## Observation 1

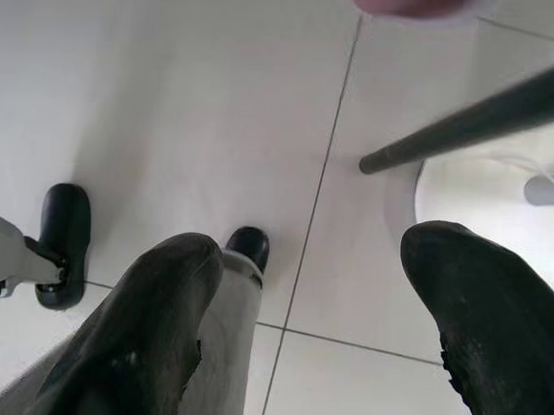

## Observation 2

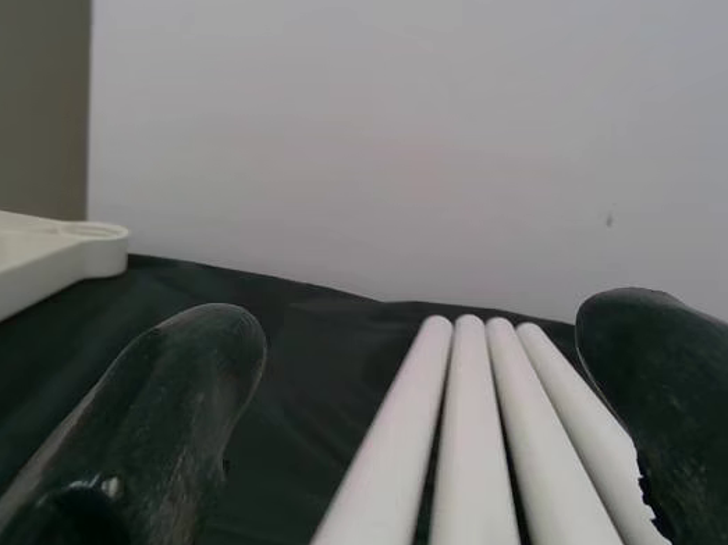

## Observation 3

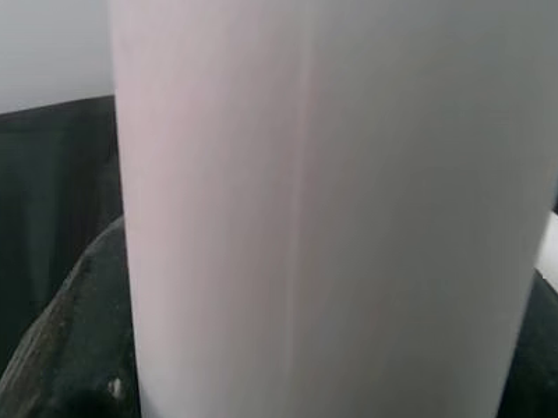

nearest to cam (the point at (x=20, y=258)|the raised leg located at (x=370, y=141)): The raised leg located at (x=370, y=141)
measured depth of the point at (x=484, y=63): 49 millimeters
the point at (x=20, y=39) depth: 549 millimeters
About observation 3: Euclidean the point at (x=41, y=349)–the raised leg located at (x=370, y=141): 40 millimeters
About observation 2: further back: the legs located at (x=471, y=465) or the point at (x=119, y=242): The point at (x=119, y=242)
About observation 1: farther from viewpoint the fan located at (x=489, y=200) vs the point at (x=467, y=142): The fan located at (x=489, y=200)
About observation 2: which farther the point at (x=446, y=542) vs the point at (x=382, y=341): The point at (x=382, y=341)
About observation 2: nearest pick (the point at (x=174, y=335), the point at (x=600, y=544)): The point at (x=174, y=335)
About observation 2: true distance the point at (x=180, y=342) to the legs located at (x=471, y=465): 182 millimeters
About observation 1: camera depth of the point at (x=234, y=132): 605 millimeters
